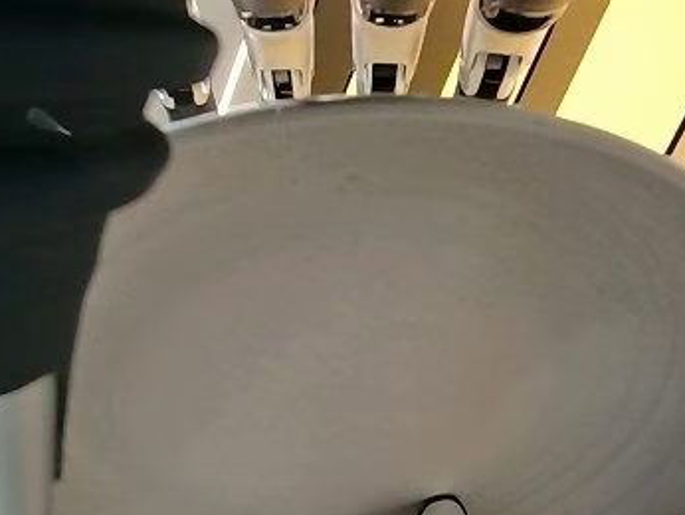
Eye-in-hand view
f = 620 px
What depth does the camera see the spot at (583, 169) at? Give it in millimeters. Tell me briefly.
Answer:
Roughly 130 mm from the viewpoint.
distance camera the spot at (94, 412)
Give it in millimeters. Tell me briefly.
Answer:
Looks like 169 mm.
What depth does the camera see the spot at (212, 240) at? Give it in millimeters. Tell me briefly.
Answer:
Close to 138 mm.
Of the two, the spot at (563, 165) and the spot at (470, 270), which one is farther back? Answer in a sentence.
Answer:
The spot at (470, 270) is further away.
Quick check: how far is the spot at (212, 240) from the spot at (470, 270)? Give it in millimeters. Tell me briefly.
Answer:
Somewhere around 64 mm.
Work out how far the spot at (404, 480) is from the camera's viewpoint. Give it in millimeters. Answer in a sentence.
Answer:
The spot at (404, 480) sits about 204 mm away.
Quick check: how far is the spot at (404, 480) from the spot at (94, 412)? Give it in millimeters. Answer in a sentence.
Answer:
It's about 102 mm.
